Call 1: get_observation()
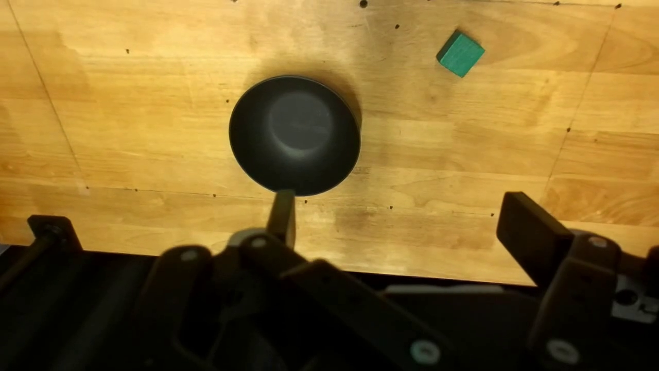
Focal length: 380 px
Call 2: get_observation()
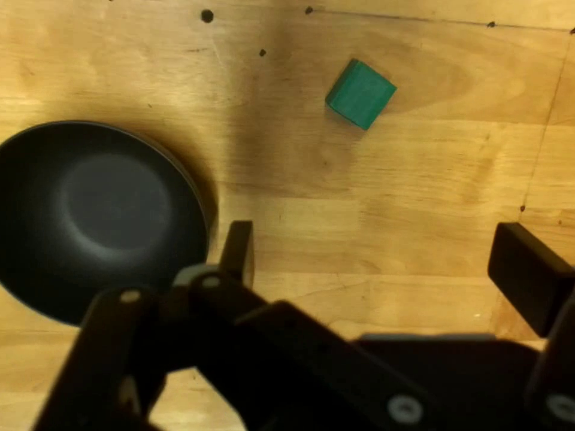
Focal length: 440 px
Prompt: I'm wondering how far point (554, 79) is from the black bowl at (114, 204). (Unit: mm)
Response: About 388 millimetres apart.

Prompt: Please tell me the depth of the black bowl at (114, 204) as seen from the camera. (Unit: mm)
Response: Roughly 390 millimetres from the viewpoint.

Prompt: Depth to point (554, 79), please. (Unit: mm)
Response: Maybe 360 millimetres.

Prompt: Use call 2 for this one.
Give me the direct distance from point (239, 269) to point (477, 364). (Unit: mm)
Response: Looks like 63 millimetres.

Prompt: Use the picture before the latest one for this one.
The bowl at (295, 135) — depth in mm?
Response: I'd say 549 millimetres.

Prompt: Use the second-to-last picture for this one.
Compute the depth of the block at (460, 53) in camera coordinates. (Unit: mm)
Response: Roughly 449 millimetres from the viewpoint.

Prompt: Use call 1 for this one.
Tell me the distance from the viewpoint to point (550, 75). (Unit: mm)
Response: About 472 millimetres from the camera.

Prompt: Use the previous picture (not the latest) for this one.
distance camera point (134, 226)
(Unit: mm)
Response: That's 680 millimetres.

